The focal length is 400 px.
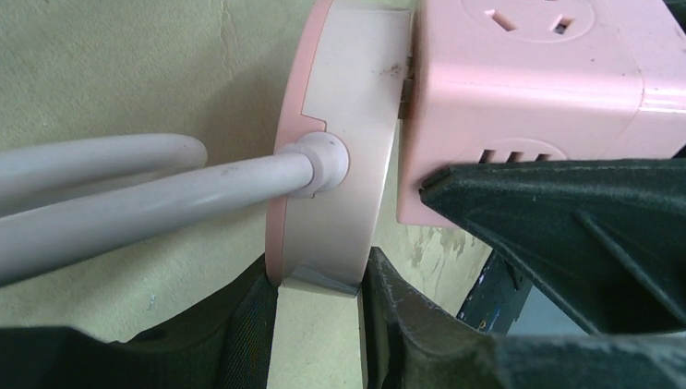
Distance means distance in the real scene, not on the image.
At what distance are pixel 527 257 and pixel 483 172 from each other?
0.035 m

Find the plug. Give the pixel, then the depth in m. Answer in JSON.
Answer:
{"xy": [339, 147], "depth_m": 0.093}

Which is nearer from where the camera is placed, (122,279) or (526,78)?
(526,78)

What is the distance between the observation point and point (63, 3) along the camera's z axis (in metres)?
0.122

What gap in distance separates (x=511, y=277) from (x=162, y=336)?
1.429 ft

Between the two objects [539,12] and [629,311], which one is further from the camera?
[629,311]

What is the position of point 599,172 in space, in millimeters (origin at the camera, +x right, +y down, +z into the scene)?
(57, -5, 88)

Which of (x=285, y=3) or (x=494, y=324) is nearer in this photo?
(x=285, y=3)

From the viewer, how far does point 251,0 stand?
0.168 m

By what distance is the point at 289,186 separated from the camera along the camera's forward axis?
85 mm

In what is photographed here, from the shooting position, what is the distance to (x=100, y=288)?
0.144 metres

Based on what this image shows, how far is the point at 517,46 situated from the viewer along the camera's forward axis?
0.083 meters

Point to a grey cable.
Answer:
(114, 212)

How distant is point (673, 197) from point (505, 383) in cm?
7.6

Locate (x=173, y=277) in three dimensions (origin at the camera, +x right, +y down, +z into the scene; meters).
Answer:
(-0.070, 0.034, 0.163)

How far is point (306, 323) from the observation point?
0.225 m

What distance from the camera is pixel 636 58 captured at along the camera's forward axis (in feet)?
0.260

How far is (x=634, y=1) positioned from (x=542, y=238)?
6.0cm

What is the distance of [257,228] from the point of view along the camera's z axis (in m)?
0.190
